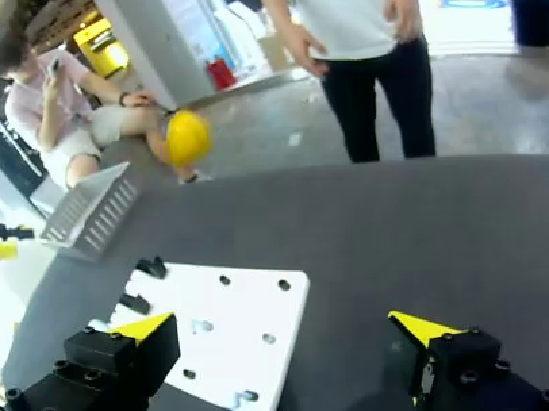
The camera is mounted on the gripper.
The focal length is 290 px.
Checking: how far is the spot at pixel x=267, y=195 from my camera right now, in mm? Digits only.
430
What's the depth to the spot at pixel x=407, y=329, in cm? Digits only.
8.4
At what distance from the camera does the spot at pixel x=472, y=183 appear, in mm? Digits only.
281
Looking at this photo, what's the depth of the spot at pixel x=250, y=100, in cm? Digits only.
289.3
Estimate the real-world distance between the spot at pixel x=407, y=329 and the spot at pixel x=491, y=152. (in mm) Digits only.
1514
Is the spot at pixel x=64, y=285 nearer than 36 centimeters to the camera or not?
No.
